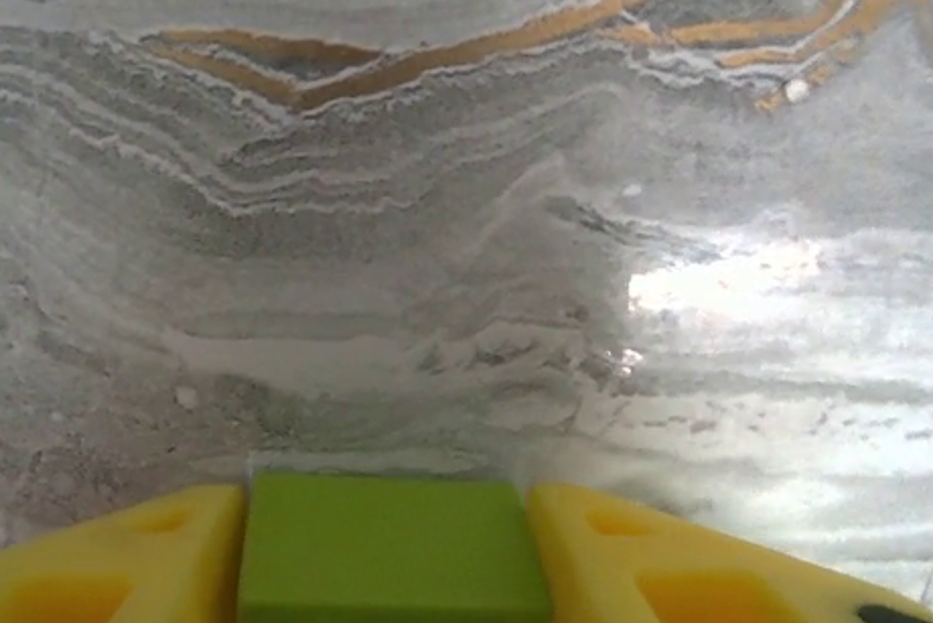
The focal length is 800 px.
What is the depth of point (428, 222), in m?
0.08
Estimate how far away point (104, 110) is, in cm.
7.6
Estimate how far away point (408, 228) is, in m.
0.08
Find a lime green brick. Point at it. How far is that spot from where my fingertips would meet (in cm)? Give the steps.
Where the fingertips would meet: at (384, 528), depth ≈ 9.3 cm
Lime green brick: at (392, 597), depth ≈ 7.8 cm
Forward = object depth − fingertip depth = 7.8 − 9.3 = -1.5 cm
Right of the fingertips ≈ 0.1 cm
Down from the fingertips ≈ 0.1 cm
Straight-line distance = √(forward² + right² + down²) = √((-1.5)² + 0.1² + 0.1²) = 1.5 cm
